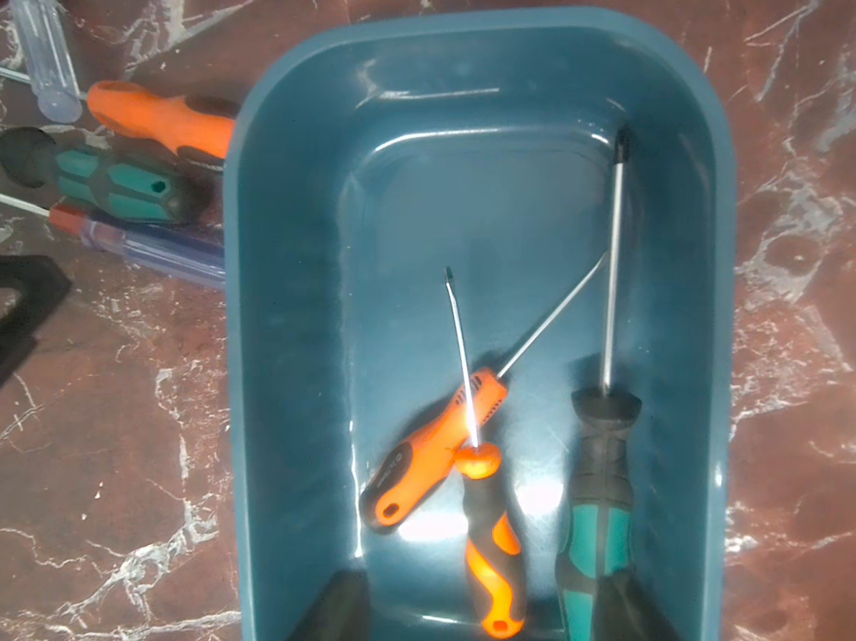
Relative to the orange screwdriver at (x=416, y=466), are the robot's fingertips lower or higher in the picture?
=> lower
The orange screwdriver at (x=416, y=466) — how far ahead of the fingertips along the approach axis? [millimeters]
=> 96
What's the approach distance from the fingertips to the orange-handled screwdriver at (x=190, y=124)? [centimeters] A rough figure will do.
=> 15
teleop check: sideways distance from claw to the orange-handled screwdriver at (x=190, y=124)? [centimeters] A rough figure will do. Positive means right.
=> -12
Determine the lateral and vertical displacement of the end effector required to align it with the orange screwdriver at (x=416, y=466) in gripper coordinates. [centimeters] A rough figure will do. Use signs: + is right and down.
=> (-3, 6)
